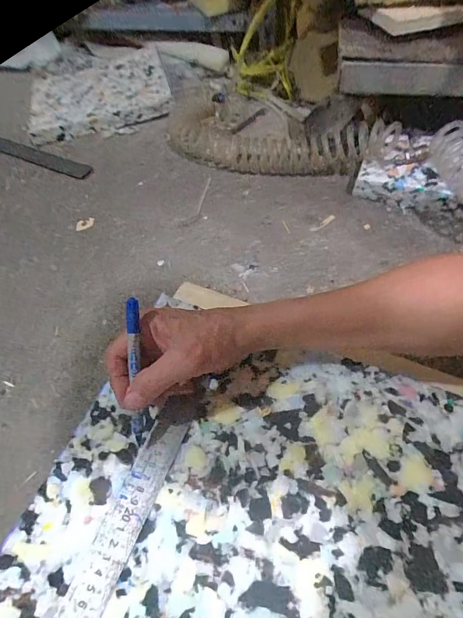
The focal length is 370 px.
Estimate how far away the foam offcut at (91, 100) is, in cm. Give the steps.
Endpoints: (29, 104), (169, 85)
Physical size: about 31.6 cm
Apparent size = sqrt((169 - 29)^2 + (104 - 85)^2) = 141 px
Distance = focal length * physical size / apparent size = 370 * 31.6 / 141 = 82.9 cm
